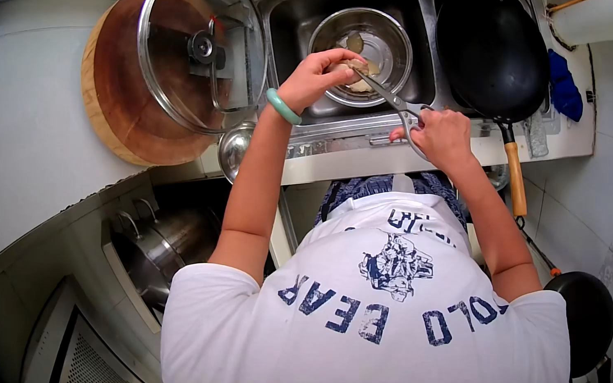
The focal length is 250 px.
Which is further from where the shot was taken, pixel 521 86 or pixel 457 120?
pixel 521 86

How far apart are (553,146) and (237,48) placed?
861 millimetres

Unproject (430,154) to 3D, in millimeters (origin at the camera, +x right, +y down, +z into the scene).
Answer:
(182, -54, 336)

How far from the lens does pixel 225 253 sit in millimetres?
358

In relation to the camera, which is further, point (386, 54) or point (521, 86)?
point (386, 54)

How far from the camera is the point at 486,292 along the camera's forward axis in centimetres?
19.9

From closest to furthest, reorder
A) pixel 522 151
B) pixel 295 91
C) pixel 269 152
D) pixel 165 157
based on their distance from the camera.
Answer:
pixel 295 91 → pixel 269 152 → pixel 165 157 → pixel 522 151

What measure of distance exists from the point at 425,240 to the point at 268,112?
0.260 meters

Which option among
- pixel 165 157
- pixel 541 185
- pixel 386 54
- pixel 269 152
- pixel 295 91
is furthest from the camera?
pixel 541 185

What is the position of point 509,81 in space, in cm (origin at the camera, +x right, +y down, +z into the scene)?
(50.5, -27.6, 43.4)

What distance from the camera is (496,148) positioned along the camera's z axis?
0.464 m

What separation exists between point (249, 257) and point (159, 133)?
0.265 meters

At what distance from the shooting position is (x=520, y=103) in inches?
15.66

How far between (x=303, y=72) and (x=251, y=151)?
13.0 cm

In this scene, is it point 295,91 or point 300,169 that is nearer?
point 295,91

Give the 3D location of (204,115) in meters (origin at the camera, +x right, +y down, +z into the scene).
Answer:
(-0.218, -0.156, 0.481)

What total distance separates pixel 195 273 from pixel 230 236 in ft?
0.390

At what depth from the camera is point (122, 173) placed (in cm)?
37.3

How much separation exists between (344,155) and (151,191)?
0.750 metres

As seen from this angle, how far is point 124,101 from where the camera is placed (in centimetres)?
29.8

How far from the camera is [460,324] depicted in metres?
0.173

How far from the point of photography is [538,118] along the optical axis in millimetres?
394

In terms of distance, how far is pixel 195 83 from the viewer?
0.448 metres
